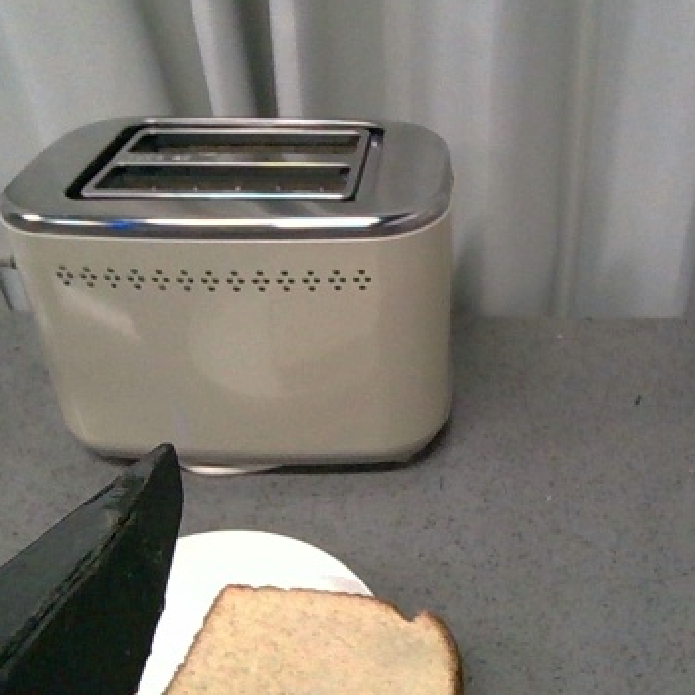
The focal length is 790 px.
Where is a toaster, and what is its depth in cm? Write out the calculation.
Position in the image: (235, 279)
Endpoints: (26, 294), (449, 294)
Size in pixels = 449 − 26 = 423 px
Real size ≈ 23.6 cm
Distance = focal length × real size / size in pixels = 790 × 23.6 / 423 = 44.1 cm
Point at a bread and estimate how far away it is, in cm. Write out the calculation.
Position in the image: (289, 670)
Endpoints: (178, 670), (459, 670)
Size in pixels = 459 − 178 = 281 px
Real size ≈ 13.4 cm
Distance = focal length × real size / size in pixels = 790 × 13.4 / 281 = 37.7 cm
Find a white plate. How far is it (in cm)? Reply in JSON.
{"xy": [253, 557], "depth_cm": 42.8}
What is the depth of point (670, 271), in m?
0.64
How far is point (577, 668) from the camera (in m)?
0.38
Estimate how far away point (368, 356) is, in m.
0.44
